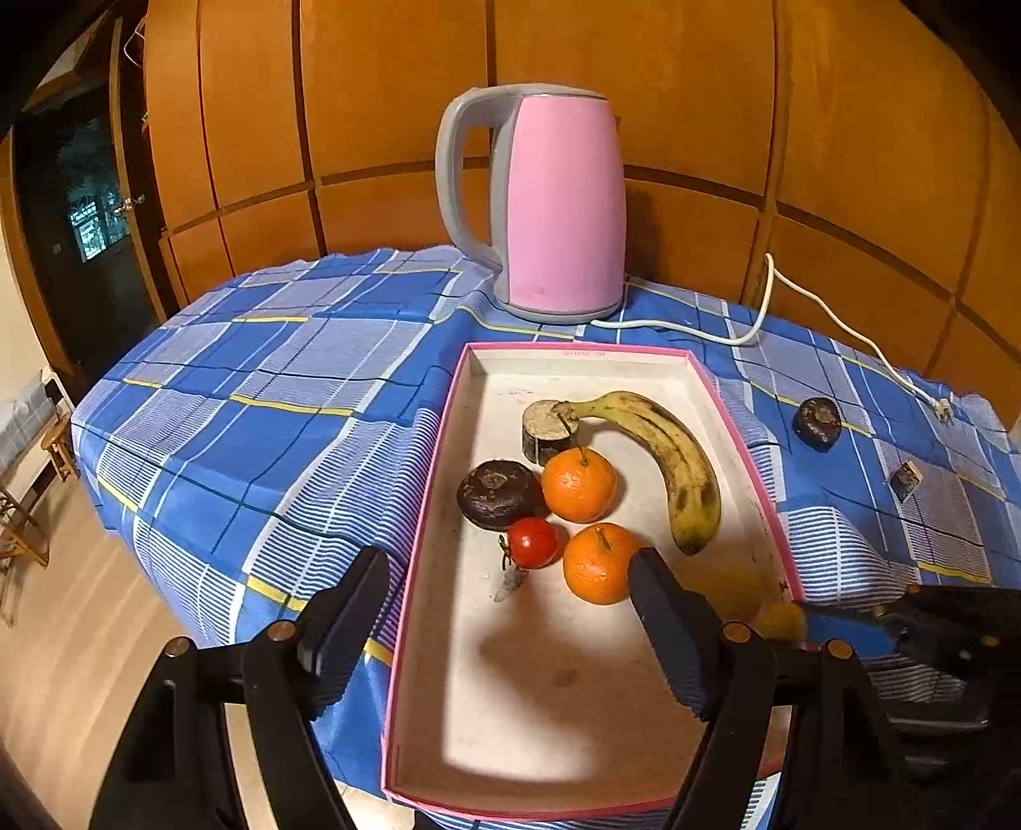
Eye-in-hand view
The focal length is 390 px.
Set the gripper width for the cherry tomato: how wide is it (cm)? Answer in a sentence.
The real width of the cherry tomato is roughly 2.7 cm.
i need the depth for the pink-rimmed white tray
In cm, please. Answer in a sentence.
Seen from the camera, the pink-rimmed white tray lies at a depth of 14.2 cm.
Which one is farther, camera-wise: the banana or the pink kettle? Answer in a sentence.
Between the banana and the pink kettle, the greater distance from the camera belongs to the pink kettle.
